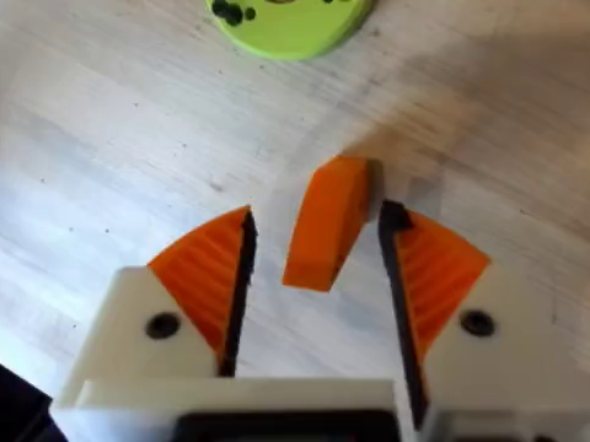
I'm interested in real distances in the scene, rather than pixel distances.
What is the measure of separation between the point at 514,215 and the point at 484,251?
2.5 cm

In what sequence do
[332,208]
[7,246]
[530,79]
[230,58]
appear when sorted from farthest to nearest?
[7,246] → [230,58] → [530,79] → [332,208]

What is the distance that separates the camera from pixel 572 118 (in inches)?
8.39

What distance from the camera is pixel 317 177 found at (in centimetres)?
21.0

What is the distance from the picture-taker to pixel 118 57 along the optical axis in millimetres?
272

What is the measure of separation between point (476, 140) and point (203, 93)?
15.4 cm

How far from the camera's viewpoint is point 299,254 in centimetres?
18.1

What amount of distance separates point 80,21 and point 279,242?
0.179m

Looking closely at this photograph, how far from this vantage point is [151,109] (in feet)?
0.903

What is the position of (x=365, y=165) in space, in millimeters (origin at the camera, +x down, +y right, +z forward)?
(-29, 37, 234)

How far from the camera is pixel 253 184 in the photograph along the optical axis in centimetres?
27.0

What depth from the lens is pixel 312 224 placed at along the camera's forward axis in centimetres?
18.7

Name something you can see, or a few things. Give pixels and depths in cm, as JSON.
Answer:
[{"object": "yellow-green disc", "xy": [293, 22], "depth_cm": 21.9}, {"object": "table", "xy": [57, 160], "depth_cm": 30.5}]

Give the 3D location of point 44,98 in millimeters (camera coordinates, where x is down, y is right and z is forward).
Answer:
(-79, -162, 295)

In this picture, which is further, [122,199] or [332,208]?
[122,199]

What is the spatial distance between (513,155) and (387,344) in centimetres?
13.1

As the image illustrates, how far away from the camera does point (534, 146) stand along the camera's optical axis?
0.221 metres

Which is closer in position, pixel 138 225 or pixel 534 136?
pixel 534 136
